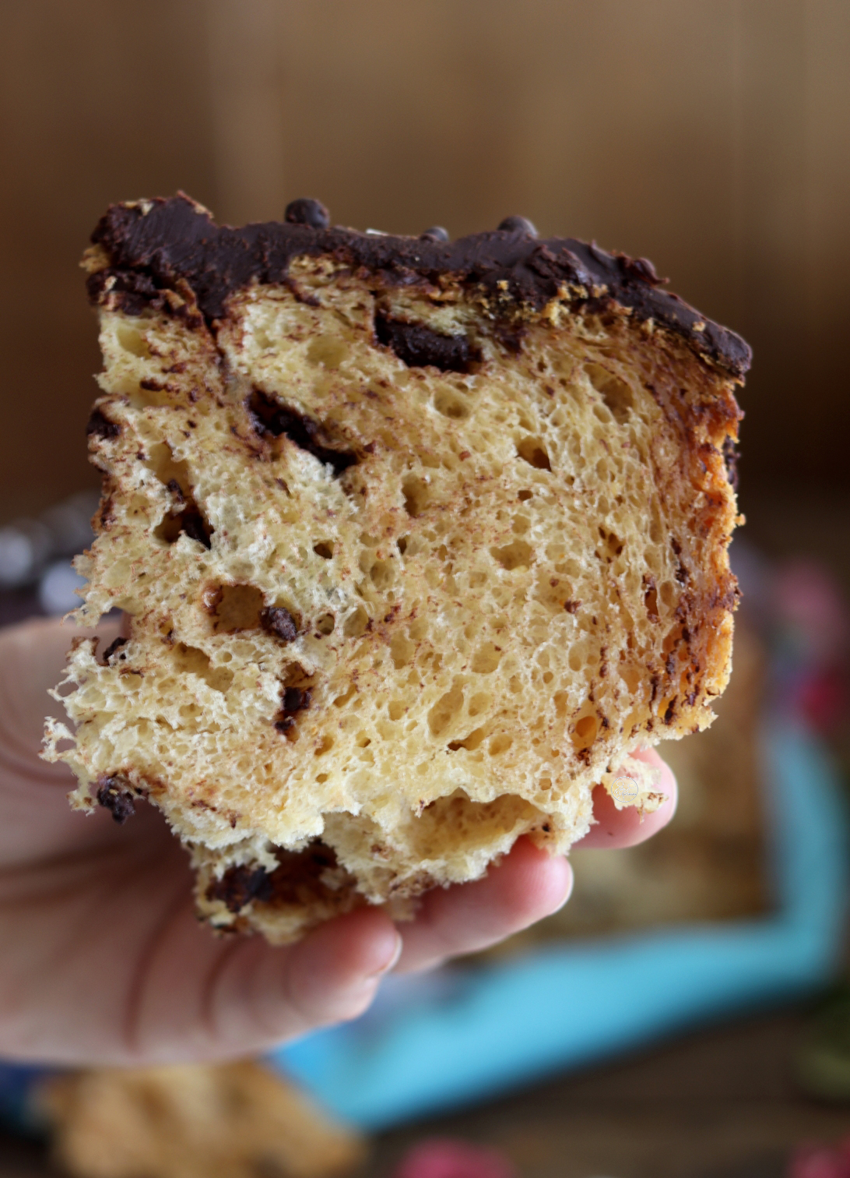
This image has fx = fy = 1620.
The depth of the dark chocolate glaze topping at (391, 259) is 0.239 metres.
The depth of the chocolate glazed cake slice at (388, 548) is 0.239 metres.
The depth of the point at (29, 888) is 0.348 metres.
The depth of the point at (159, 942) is 0.339 metres.
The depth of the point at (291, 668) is 0.240 metres.
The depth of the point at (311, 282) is 0.239 metres.
